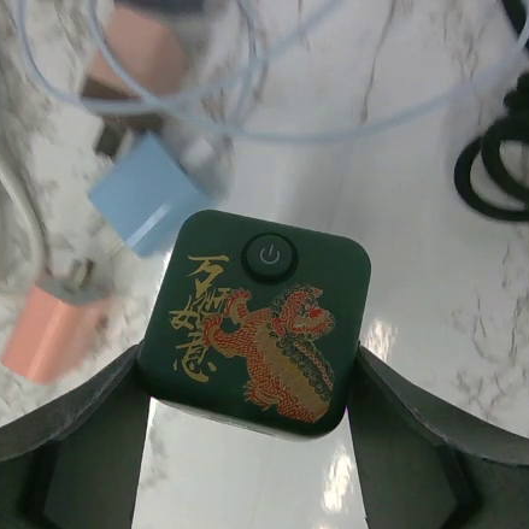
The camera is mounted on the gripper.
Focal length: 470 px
[request] How long is the plug near x=65, y=310 at its longest point?
(1) 3.1 centimeters
(2) 9.0 centimeters
(3) 4.4 centimeters
(4) 6.3 centimeters
[reply] (4)
[request] Depth reading at the blue charger near x=145, y=198?
(1) 11.1 centimeters
(2) 40.6 centimeters
(3) 21.2 centimeters
(4) 5.8 centimeters
[reply] (3)
[request] how far away is the plug near x=65, y=310 from the camera in this shot
(1) 61.1 centimeters
(2) 35.8 centimeters
(3) 12.3 centimeters
(4) 21.0 centimeters
[reply] (4)
